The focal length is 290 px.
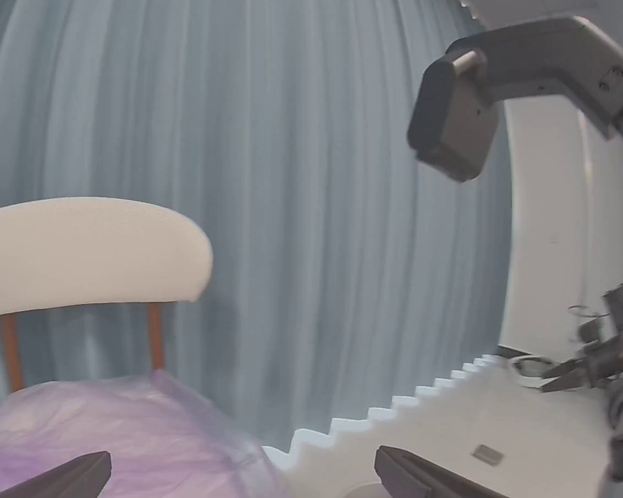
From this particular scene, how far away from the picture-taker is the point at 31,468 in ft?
0.469

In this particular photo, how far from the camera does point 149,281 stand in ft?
1.411

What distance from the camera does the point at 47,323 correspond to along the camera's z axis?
0.442 m

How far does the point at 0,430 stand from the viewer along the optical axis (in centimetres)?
16.2

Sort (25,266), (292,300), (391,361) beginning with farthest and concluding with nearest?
(391,361) → (292,300) → (25,266)

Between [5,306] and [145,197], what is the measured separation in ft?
1.320

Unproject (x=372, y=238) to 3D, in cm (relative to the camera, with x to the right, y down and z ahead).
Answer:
(21.8, -3.9, 105.2)

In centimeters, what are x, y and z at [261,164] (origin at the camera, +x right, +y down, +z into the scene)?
(-13.1, -23.7, 79.2)

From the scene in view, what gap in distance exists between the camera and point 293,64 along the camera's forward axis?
2.747ft

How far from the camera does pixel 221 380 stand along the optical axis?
692mm

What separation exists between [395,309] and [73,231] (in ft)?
3.638

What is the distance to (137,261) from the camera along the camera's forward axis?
42.3 cm

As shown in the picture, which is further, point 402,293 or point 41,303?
point 402,293

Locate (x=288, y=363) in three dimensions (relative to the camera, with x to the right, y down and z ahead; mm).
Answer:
(-60, 347, 824)

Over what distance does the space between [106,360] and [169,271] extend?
0.965ft

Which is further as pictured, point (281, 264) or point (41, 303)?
point (281, 264)

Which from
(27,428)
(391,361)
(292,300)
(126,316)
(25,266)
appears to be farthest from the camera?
(391,361)

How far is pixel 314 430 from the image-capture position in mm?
967

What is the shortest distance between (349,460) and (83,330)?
3.109 feet

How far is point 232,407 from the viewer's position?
68.4 centimetres

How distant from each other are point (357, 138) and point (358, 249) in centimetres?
37.3

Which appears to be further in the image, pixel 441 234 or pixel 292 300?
pixel 441 234

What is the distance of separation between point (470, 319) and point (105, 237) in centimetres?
189.0
